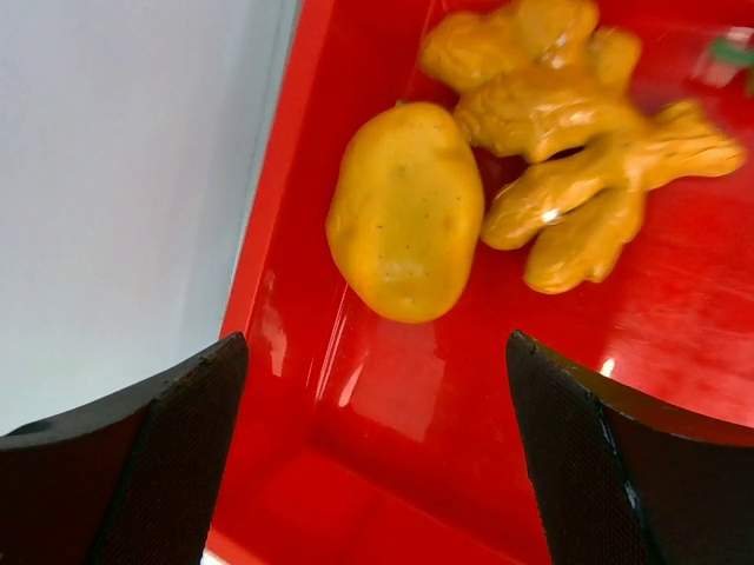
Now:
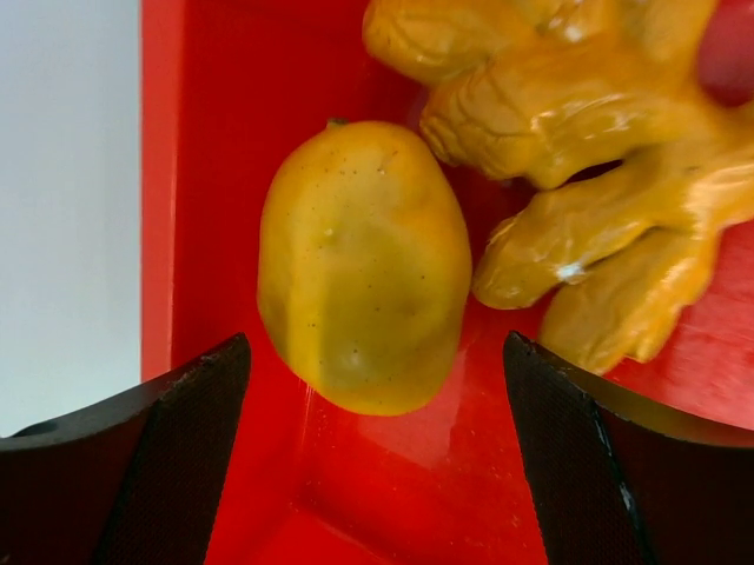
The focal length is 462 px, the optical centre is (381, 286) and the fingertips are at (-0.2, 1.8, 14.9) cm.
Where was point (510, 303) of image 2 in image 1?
[508, 241]
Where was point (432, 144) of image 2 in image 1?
[462, 128]
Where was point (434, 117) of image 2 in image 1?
[464, 110]
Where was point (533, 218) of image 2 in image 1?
[526, 180]
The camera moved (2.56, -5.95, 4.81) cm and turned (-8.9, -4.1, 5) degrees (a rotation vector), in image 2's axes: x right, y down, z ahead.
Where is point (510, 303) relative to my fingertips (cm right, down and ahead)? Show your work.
Match in image 1: (508, 241)
Lens distortion: small
With the camera's turn undone = (508, 241) rotated by (8.9, 4.1, -5) degrees = (541, 152)
Disparity in y = 152 - 303 = -151 px
Pixels from centre = 152 - 286 = -134 px
Depth = (focal length * move down - pixels from centre * move ahead) / disparity = (462 * (-5.95) - (-134) * 4.81) / (-151) = (-2748.9 - (-644.54)) / (-151) = -2104.36 / (-151) = 13.9 cm
Right of the camera = (x - centre x) * depth / focal length = (510 - 381) * 13.9 / 462 = 3.9 cm
Down from the camera = (y - centre y) * depth / focal length = (303 - 286) * 13.9 / 462 = 0.5 cm
From the fingertips = (right, down, depth) - fingertips = (3.9, 0.5, 13.9) - (-0.2, 1.8, 14.9) = (4.1, -1.3, -1.0) cm
Between the fingers? maybe
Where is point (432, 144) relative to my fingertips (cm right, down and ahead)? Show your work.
Match in image 1: (462, 128)
Lens distortion: small
With the camera's turn undone = (462, 128) rotated by (8.9, 4.1, -5) degrees = (485, 31)
Disparity in y = 31 - 144 = -113 px
Pixels from centre = 31 - 286 = -255 px
Depth = (focal length * move down - pixels from centre * move ahead) / disparity = (462 * (-5.95) - (-255) * 4.81) / (-113) = (-2748.9 - (-1226.55)) / (-113) = -1522.35 / (-113) = 13.5 cm
Right of the camera = (x - centre x) * depth / focal length = (432 - 381) * 13.5 / 462 = 1.5 cm
Down from the camera = (y - centre y) * depth / focal length = (144 - 286) * 13.5 / 462 = -4.1 cm
From the fingertips = (right, down, depth) - fingertips = (1.5, -4.1, 13.5) - (-0.2, 1.8, 14.9) = (1.7, -5.9, -1.4) cm
Between the fingers? no
